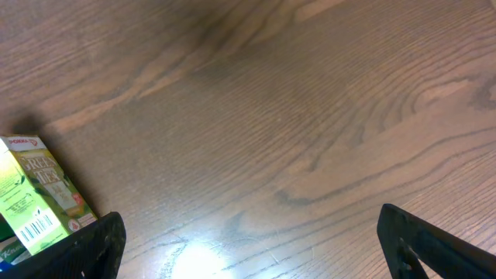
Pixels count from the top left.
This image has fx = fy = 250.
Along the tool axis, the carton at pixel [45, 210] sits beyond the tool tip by 11.3 cm.
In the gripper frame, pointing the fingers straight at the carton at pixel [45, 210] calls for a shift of 19.1 cm left and 8.9 cm down.
